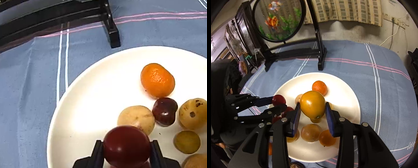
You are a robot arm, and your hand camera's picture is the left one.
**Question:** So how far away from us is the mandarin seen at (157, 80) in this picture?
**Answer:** around 0.190 m

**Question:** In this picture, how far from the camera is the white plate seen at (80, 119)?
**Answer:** around 0.199 m

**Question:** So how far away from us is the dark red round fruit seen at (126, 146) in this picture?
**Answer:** around 0.101 m

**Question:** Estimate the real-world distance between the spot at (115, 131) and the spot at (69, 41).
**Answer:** around 0.240 m

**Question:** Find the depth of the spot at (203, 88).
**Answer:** around 0.207 m

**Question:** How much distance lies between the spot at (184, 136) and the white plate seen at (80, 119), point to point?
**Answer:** around 0.118 m

